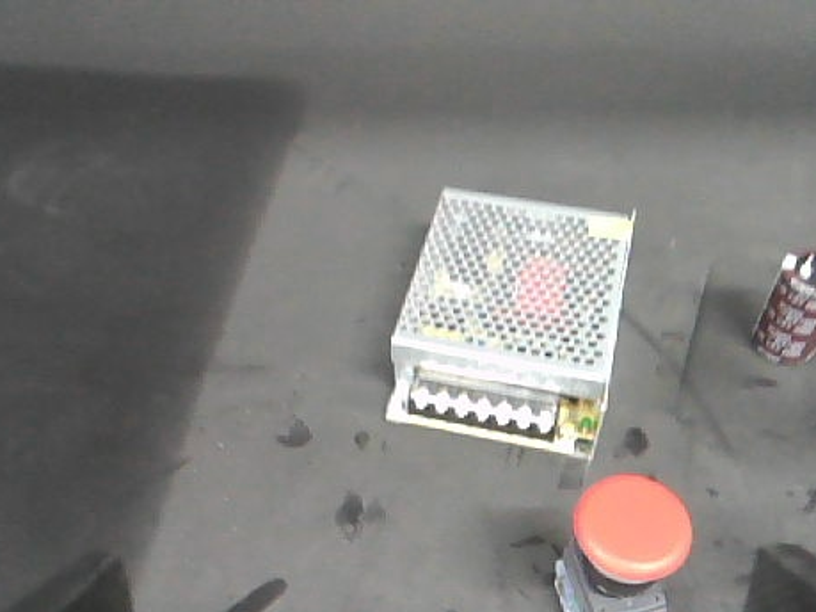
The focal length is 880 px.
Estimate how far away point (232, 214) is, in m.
0.50
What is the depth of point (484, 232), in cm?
43.5
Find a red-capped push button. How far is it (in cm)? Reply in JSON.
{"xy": [632, 520], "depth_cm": 29.3}
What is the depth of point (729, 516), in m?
0.38
